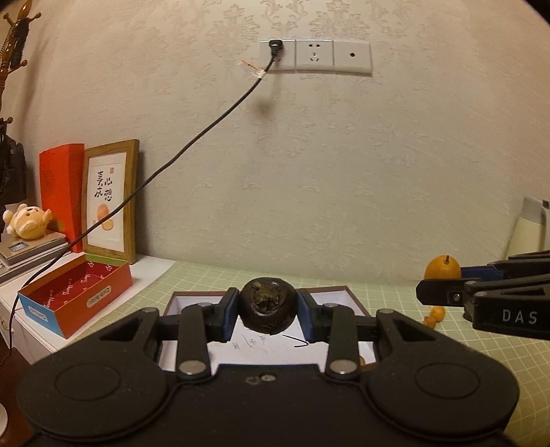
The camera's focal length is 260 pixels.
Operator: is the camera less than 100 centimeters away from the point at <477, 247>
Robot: Yes.
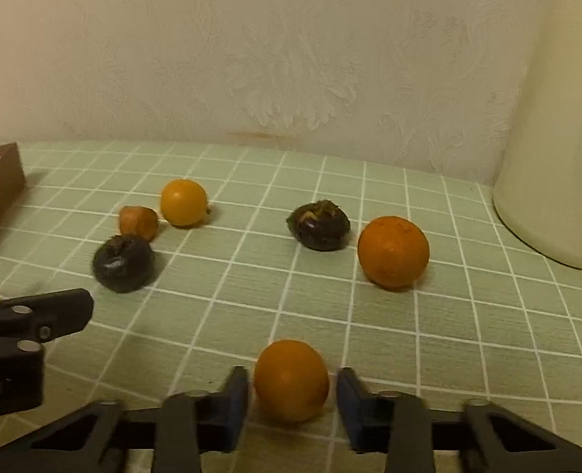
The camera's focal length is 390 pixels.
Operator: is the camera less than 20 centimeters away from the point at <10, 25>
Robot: No.
